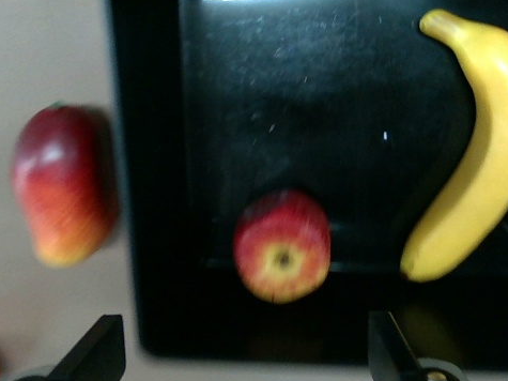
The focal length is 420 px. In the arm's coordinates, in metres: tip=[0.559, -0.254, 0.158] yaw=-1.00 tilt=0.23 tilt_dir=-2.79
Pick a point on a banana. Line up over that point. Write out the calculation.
Banana: pixel (472, 202)
Spot straight below the gripper: (268, 198)
Offset right in the picture ≈ 0.136 m
Offset up in the picture ≈ -0.002 m
Picture right, in the arm's axes = (cos(yaw), sin(yaw)) = (cos(-1.00), sin(-1.00)) = (0.540, -0.841)
Picture up, in the arm's axes = (-sin(yaw), cos(yaw)) = (0.841, 0.540)
Move = offset right × picture right + offset up × picture up = 0.136 × (0.540, -0.841) + (-0.002) × (0.841, 0.540) = (0.072, -0.115) m
New position = tip + move = (0.559, -0.254) + (0.072, -0.115) = (0.631, -0.369) m
Length of the move = √(0.072² + (-0.115)²) = 0.136 m
Already lined up (within 0.02 m)? 0.136 ≥ 0.02, so no
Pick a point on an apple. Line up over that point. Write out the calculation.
Apple: pixel (282, 235)
Spot straight below the gripper: (268, 198)
Offset right in the picture ≈ 0.010 m
Offset up in the picture ≈ -0.015 m
Picture right, in the arm's axes = (cos(yaw), sin(yaw)) = (cos(-1.00), sin(-1.00)) = (0.540, -0.841)
Picture up, in the arm's axes = (-sin(yaw), cos(yaw)) = (0.841, 0.540)
Move = offset right × picture right + offset up × picture up = 0.010 × (0.540, -0.841) + (-0.015) × (0.841, 0.540) = (-0.007, -0.017) m
New position = tip + move = (0.559, -0.254) + (-0.007, -0.017) = (0.552, -0.271) m
Length of the move = √((-0.007)² + (-0.017)²) = 0.018 m
Already lined up (within 0.02 m)? 0.018 < 0.02, so yes
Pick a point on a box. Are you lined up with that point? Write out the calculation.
Box: pixel (277, 66)
Spot straight below the gripper: (268, 198)
Offset right in the picture ≈ 0.006 m
Offset up in the picture ≈ 0.085 m
Picture right, in the arm's axes = (cos(yaw), sin(yaw)) = (cos(-1.00), sin(-1.00)) = (0.540, -0.841)
Picture up, in the arm's axes = (-sin(yaw), cos(yaw)) = (0.841, 0.540)
Move = offset right × picture right + offset up × picture up = 0.006 × (0.540, -0.841) + 0.085 × (0.841, 0.540) = (0.075, 0.041) m
New position = tip + move = (0.559, -0.254) + (0.075, 0.041) = (0.634, -0.213) m
Length of the move = √(0.075² + 0.041²) = 0.085 m
Lined up (within 0.02 m)? 0.085 ≥ 0.02, so no
